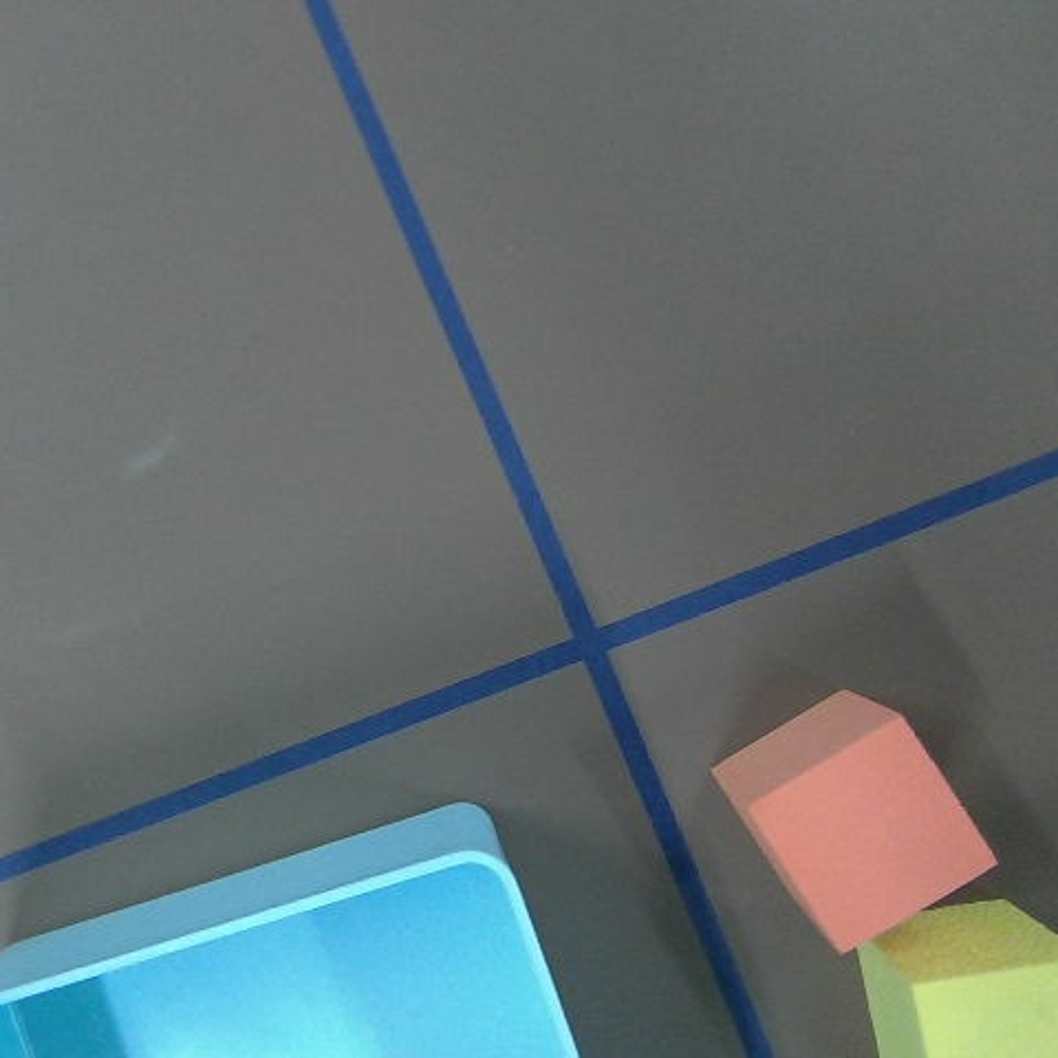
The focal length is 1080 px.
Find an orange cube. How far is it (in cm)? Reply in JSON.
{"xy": [867, 836], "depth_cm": 35.6}
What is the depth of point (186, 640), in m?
0.44
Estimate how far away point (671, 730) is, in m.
0.42
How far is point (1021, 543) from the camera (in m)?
0.41
